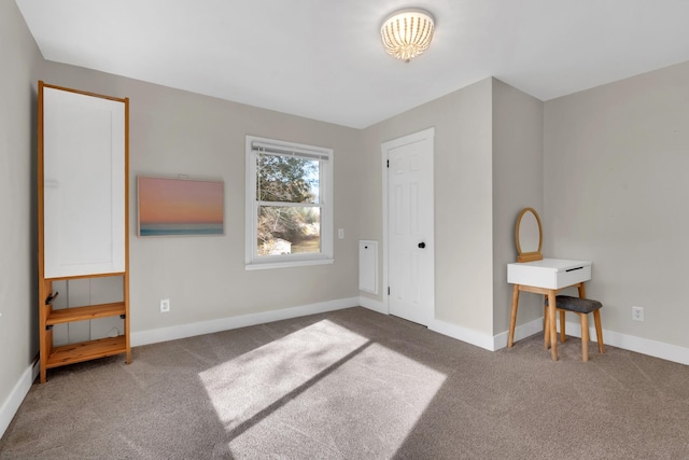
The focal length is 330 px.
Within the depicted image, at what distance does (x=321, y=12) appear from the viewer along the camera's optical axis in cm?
205

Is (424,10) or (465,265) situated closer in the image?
(424,10)

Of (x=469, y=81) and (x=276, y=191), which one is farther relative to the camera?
(x=276, y=191)

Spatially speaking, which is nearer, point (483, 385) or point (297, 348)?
point (483, 385)

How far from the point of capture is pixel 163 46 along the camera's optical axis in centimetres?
245

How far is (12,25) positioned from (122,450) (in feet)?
8.16

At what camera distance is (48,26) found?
221cm

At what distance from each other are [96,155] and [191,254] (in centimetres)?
117

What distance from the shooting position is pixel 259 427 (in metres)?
1.81

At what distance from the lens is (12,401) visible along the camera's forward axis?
1.90m

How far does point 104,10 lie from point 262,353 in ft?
8.78

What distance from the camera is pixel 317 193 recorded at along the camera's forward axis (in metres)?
4.16

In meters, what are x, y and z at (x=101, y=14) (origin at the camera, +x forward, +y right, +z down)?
(2.09, -1.55, -1.37)

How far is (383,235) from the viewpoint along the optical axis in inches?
161

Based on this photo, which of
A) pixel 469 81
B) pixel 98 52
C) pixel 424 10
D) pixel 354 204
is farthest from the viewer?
pixel 354 204

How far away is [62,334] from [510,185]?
13.5ft

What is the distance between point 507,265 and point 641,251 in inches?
43.6

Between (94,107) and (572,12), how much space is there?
132 inches

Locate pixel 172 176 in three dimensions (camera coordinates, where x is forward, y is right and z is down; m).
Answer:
(3.14, -1.64, -0.52)

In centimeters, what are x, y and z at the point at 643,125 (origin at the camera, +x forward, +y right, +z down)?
(284, 259, -91)

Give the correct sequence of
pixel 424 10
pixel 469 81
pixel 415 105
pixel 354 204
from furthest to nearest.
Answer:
pixel 354 204 > pixel 415 105 > pixel 469 81 > pixel 424 10

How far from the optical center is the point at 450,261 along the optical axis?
3277mm

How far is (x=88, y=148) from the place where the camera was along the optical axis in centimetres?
245
